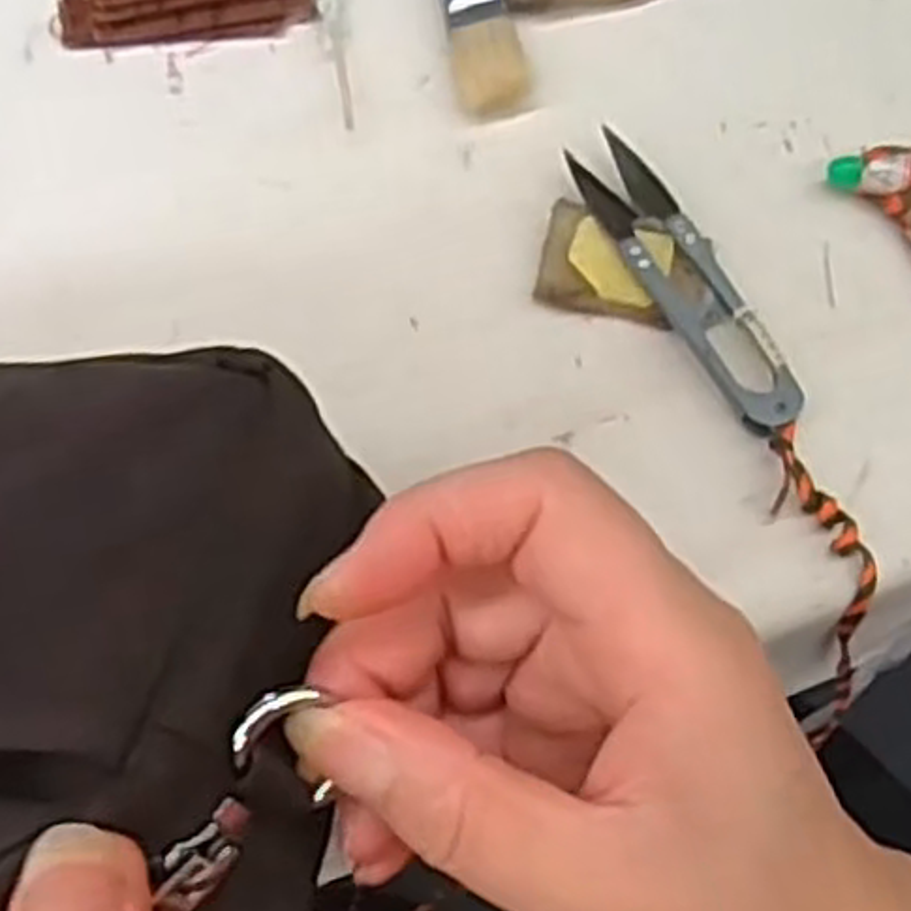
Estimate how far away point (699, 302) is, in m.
0.36
